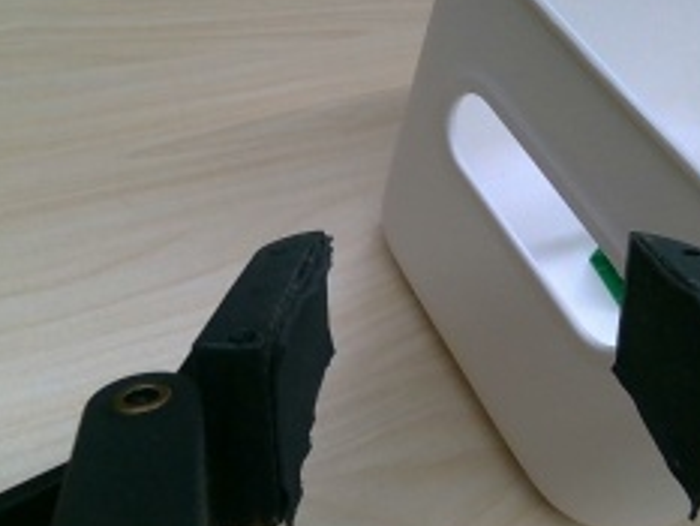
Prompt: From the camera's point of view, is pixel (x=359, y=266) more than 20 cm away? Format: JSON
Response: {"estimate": true}

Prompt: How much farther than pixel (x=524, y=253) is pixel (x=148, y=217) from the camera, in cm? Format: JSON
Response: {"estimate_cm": 9.3}

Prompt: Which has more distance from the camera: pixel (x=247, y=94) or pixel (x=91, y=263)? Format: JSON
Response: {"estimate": "pixel (x=247, y=94)"}

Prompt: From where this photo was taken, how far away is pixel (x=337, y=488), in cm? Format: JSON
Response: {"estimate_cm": 22.3}

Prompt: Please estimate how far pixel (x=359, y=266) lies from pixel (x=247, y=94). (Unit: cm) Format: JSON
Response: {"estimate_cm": 11.2}

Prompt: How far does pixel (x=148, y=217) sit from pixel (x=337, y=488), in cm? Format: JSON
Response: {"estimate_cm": 13.3}

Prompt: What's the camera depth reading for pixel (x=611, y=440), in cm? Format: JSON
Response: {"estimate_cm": 17.6}

